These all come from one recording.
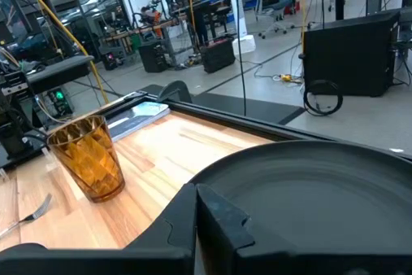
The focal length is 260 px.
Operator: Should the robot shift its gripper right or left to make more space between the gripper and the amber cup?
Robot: right
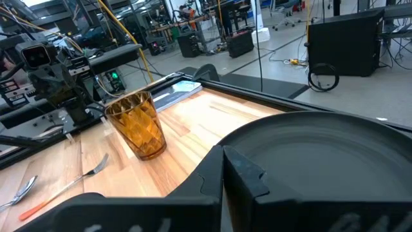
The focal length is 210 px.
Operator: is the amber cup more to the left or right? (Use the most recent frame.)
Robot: left
